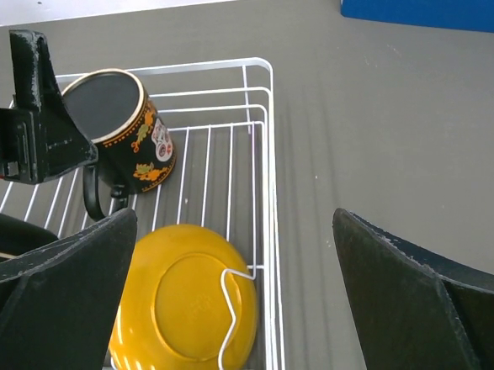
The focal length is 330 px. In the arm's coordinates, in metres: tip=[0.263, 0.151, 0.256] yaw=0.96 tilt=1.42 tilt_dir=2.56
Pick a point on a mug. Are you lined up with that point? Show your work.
Mug: at (110, 107)
Spot straight below the gripper: (267, 303)
Error right in the image ≈ -0.145 m
Error up in the image ≈ 0.171 m
Image right, in the arm's axes = (cos(yaw), sin(yaw)) = (cos(0.96), sin(0.96)) = (0.574, 0.819)
Image up, in the arm's axes = (-sin(yaw), cos(yaw)) = (-0.819, 0.574)
Move = error right * image right + error up * image up = -0.145 * (0.574, 0.819) + 0.171 * (-0.819, 0.574) = (-0.223, -0.021) m
New position = tip + move = (0.263, 0.151) + (-0.223, -0.021) = (0.040, 0.130) m
Length of the move = sqrt((-0.223)^2 + (-0.021)^2) = 0.224 m
Lined up (within 0.02 m)? 0.224 >= 0.02, so no
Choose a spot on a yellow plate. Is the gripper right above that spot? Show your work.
Yellow plate: at (173, 317)
Spot straight below the gripper: (267, 303)
Error right in the image ≈ -0.070 m
Error up in the image ≈ -0.024 m
Image right, in the arm's axes = (cos(yaw), sin(yaw)) = (cos(0.96), sin(0.96)) = (0.574, 0.819)
Image up, in the arm's axes = (-sin(yaw), cos(yaw)) = (-0.819, 0.574)
Move = error right * image right + error up * image up = -0.070 * (0.574, 0.819) + (-0.024) * (-0.819, 0.574) = (-0.021, -0.071) m
New position = tip + move = (0.263, 0.151) + (-0.021, -0.071) = (0.242, 0.080) m
Length of the move = sqrt((-0.021)^2 + (-0.071)^2) = 0.074 m
Lined up (within 0.02 m)? 0.074 >= 0.02, so no
